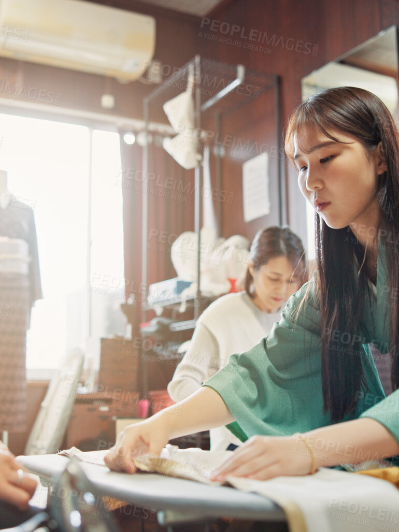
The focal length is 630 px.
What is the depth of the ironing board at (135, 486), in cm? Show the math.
Opposite edges: (26, 469), (286, 520)
Real size ≈ 27.3 cm
Apparent size = √((286 − 26)² + (520 − 469)²) = 265 px
Distance = focal length × real size / apparent size = 630 × 27.3 / 265 = 64.9 cm
